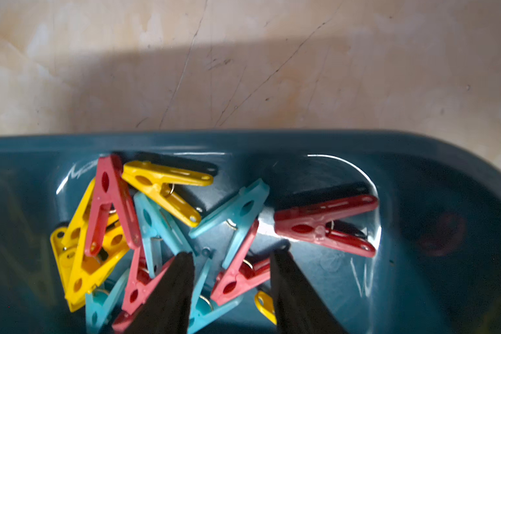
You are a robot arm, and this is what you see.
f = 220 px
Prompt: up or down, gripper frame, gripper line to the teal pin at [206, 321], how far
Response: Approximately 72 mm down.

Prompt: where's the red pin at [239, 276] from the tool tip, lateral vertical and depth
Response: The fingertips need to go 6 mm right, 40 mm down and 24 mm forward.

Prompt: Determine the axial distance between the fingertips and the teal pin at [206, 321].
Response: About 17 mm along the axis.

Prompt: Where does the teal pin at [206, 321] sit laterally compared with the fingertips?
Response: Roughly 15 mm left for the teal pin at [206, 321].

